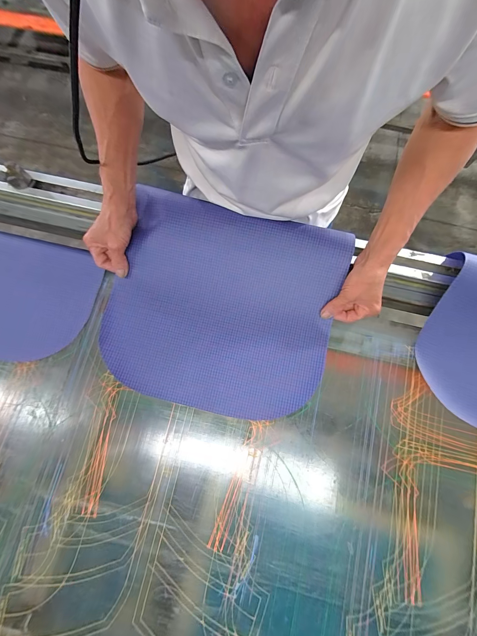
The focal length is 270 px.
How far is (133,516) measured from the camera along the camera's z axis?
0.395 meters

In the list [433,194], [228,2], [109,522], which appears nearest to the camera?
[228,2]

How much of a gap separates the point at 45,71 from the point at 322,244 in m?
1.757

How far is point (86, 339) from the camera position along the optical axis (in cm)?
44.6

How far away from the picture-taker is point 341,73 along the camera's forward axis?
7.42 inches

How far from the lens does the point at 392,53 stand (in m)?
0.182

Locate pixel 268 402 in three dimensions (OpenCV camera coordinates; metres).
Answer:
(0.048, 0.137, 0.429)

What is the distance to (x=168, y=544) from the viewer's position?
1.270ft

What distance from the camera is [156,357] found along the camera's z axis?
445mm

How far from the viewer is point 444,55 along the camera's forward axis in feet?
0.636

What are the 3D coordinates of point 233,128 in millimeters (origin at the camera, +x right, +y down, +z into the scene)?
(-5, -180, 252)

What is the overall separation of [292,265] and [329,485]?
349 millimetres

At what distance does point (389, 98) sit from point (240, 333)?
337mm

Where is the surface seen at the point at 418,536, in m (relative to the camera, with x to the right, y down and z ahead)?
(0.262, 0.318, 0.387)

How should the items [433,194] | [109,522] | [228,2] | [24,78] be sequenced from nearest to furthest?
[228,2], [433,194], [109,522], [24,78]

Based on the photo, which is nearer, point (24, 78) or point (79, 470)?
point (79, 470)

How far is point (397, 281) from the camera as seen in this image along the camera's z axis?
18.59 inches

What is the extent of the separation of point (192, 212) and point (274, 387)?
32.2 cm

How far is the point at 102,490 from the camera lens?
1.319 feet

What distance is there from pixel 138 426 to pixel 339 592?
373 millimetres

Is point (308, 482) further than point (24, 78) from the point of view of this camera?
No

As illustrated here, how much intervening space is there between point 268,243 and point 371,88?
256mm

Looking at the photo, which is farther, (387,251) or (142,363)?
(142,363)
